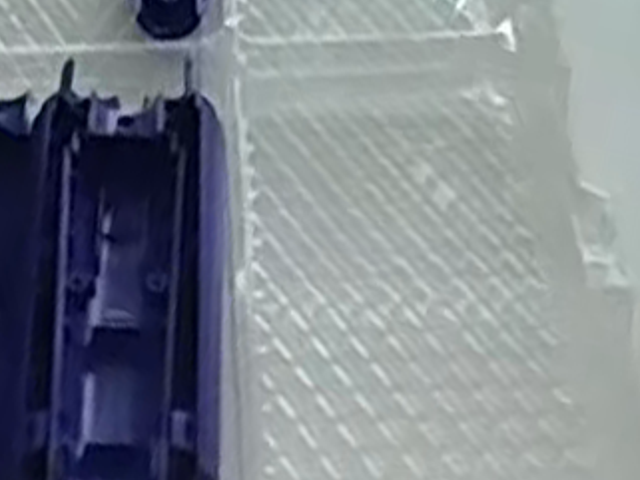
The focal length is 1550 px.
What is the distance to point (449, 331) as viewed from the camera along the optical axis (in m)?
0.486

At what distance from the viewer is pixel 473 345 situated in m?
0.483

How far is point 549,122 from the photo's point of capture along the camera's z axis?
1.803 ft

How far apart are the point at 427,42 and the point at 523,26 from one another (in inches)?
1.48

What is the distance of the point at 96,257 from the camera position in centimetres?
48.3

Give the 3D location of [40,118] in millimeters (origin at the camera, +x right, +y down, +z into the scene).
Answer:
(-95, -41, 520)

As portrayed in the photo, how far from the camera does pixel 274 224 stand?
20.25 inches

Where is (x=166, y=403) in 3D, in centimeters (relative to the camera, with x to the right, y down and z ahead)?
(-4.3, 4.6, 43.4)

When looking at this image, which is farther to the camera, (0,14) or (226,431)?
(0,14)

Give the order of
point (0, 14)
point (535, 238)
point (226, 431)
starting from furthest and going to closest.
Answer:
1. point (0, 14)
2. point (535, 238)
3. point (226, 431)

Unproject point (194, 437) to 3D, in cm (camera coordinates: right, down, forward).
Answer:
(-3.5, 5.5, 42.9)

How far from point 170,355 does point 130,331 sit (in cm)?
2.8

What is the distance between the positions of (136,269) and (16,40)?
0.146 m

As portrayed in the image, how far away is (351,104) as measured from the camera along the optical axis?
0.561 meters

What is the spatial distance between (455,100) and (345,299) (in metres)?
0.101

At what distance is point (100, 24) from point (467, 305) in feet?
0.604

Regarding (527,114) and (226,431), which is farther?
(527,114)

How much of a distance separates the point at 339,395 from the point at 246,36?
16.5cm

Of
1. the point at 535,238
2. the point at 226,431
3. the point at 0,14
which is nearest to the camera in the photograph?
the point at 226,431

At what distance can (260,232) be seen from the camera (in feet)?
1.674

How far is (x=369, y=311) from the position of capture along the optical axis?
1.623ft

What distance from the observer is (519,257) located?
0.506 m
